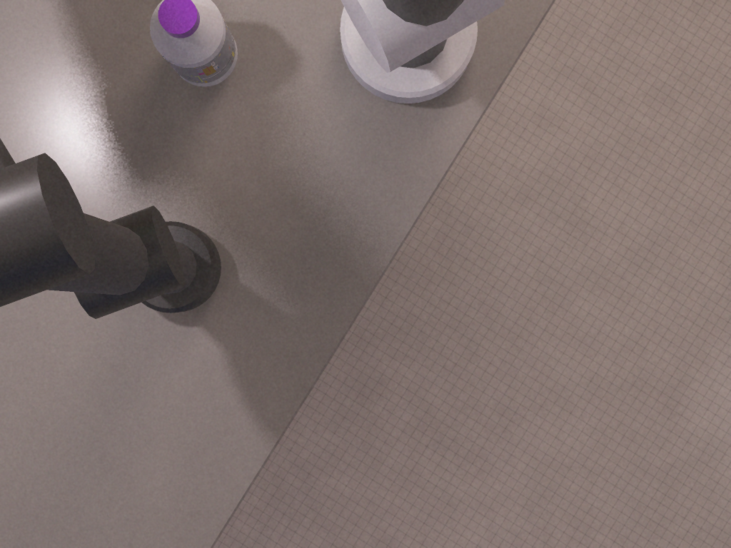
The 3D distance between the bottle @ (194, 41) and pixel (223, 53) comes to 4.6cm.
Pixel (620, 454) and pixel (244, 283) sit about 90.8cm from each other.
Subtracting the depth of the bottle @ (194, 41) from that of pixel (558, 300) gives 80.3cm.
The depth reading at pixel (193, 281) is 85.0cm.
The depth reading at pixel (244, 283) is 88.5cm.
